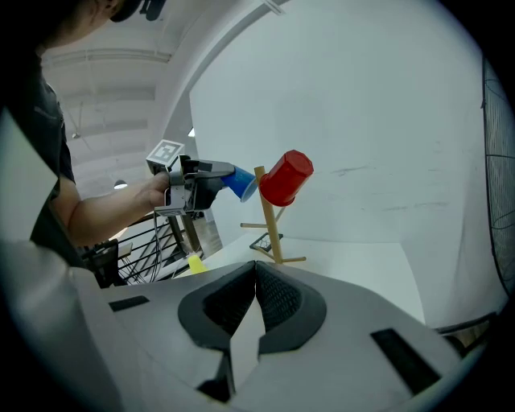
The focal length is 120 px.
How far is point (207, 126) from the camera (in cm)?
80.0
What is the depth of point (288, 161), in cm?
15.4
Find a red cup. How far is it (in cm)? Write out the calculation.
Pixel: (279, 187)
Edges: (266, 200), (308, 158)
Span in pixels = √((308 - 266)² + (200 - 158)²) = 59 px
Actual span ≈ 9.3 cm
Distance = focal length · actual span / span in pixels = 120 · 9.3 / 59 = 18.9 cm
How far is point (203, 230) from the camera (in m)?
3.86
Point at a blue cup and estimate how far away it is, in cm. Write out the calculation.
Pixel: (242, 182)
Edges: (232, 190), (250, 173)
Span in pixels = √((250 - 232)² + (190 - 173)²) = 25 px
Actual span ≈ 5.2 cm
Distance = focal length · actual span / span in pixels = 120 · 5.2 / 25 = 25.0 cm
